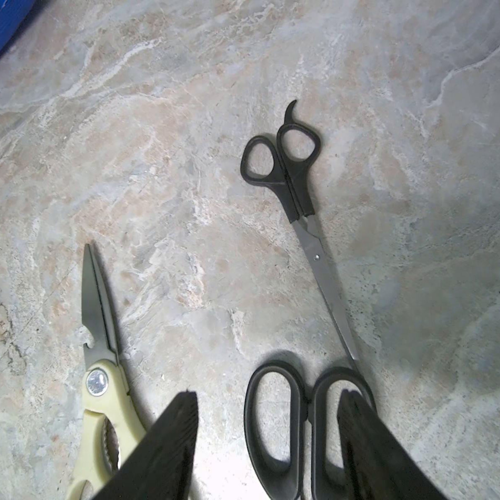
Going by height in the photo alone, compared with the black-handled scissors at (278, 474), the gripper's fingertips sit higher.
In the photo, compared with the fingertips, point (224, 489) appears lower.
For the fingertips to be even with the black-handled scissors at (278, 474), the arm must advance 2 centimeters.
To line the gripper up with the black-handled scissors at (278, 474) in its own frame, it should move 1 centimeter right and 8 centimeters down.
